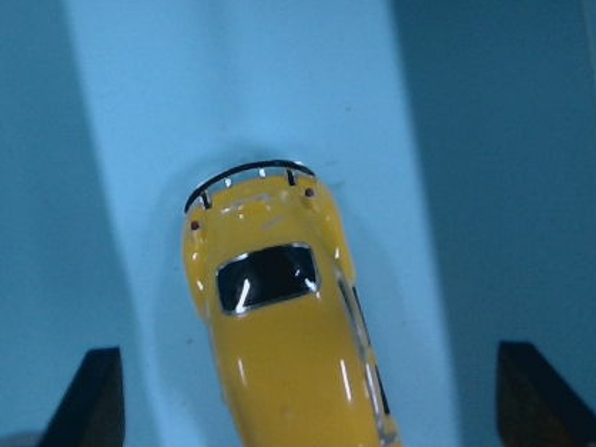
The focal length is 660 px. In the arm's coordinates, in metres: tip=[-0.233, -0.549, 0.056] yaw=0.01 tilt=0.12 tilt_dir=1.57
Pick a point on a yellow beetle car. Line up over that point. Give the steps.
Yellow beetle car: pixel (268, 262)
Spot straight below the gripper: (303, 355)
Gap right in the picture ≈ -0.009 m
Gap up in the picture ≈ 0.023 m
Picture right, in the arm's axes = (cos(yaw), sin(yaw)) = (cos(0.01), sin(0.01)) = (1.000, 0.010)
Picture up, in the arm's axes = (-sin(yaw), cos(yaw)) = (-0.010, 1.000)
Move = gap right × picture right + gap up × picture up = -0.009 × (1.000, 0.010) + 0.023 × (-0.010, 1.000) = (-0.009, 0.023) m
Goal = tip + move = (-0.233, -0.549) + (-0.009, 0.023) = (-0.242, -0.526) m
Length of the move = √((-0.009)² + 0.023²) = 0.025 m
Lined up already (within 0.02 m)? 0.025 ≥ 0.02, so no
